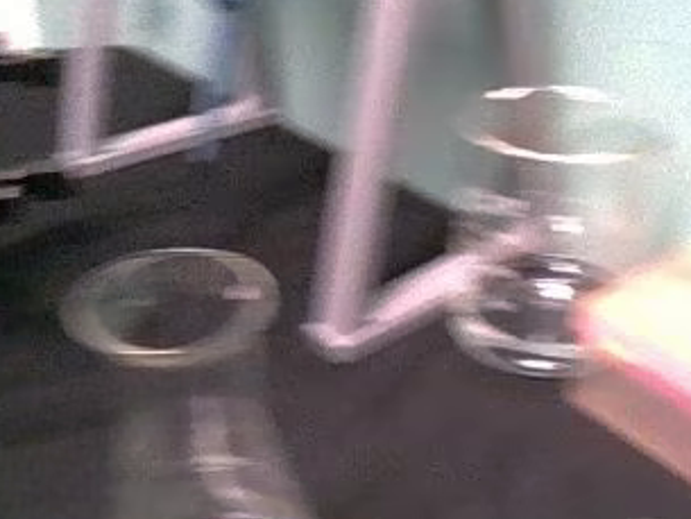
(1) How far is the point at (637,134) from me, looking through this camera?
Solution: The point at (637,134) sits about 0.411 metres away.
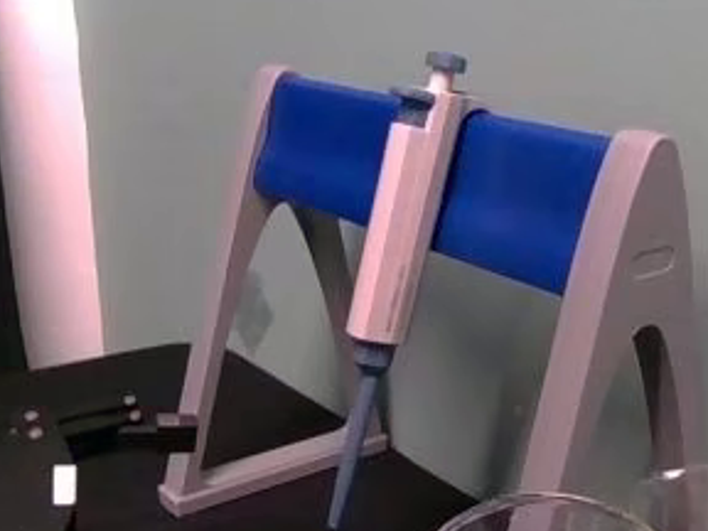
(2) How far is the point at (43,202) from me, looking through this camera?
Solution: The point at (43,202) sits about 1.085 metres away.
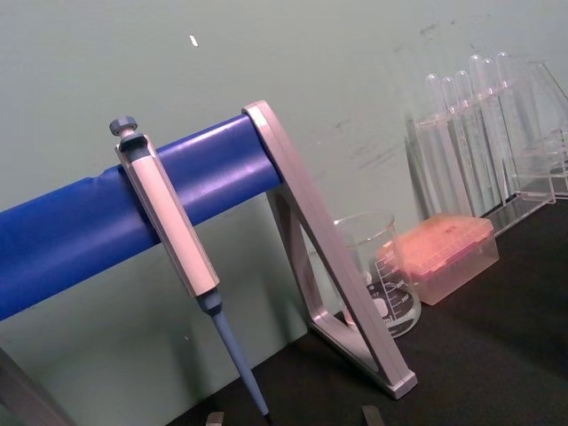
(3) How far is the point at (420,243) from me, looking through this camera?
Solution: The point at (420,243) sits about 0.468 metres away.
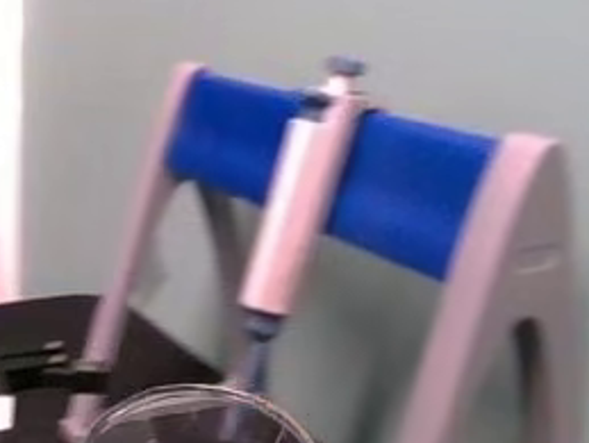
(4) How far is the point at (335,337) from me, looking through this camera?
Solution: The point at (335,337) sits about 0.660 metres away.
